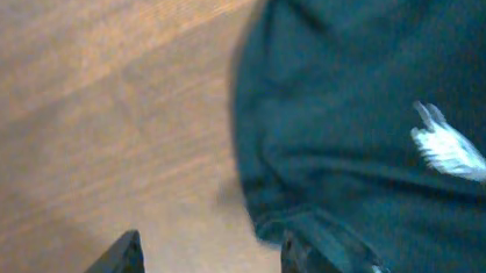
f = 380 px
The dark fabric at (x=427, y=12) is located 0.198 m from the end effector's fingertips.
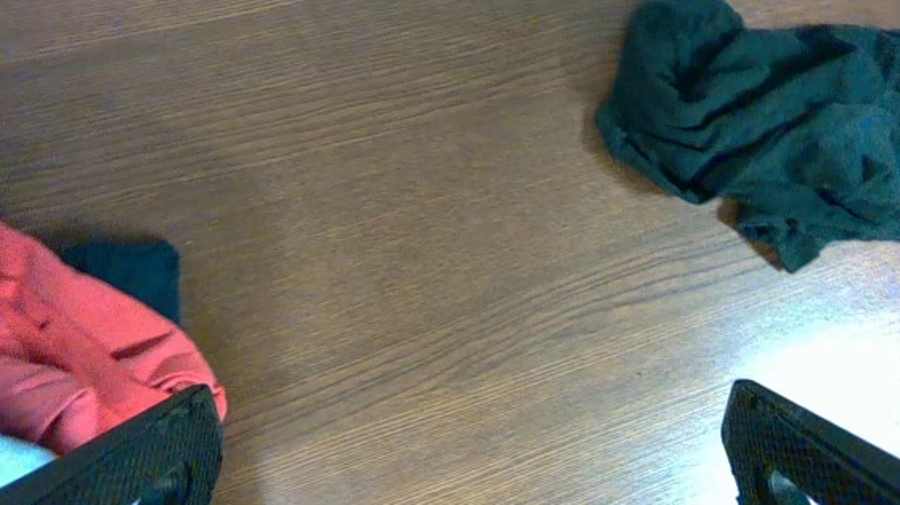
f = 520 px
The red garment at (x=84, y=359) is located 0.244 m from the end effector's fingertips.
